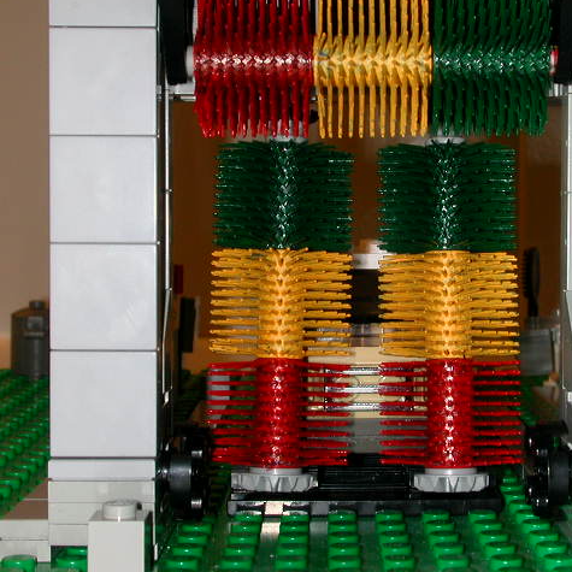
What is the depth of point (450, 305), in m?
0.248
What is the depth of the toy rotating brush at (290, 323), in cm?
26.1
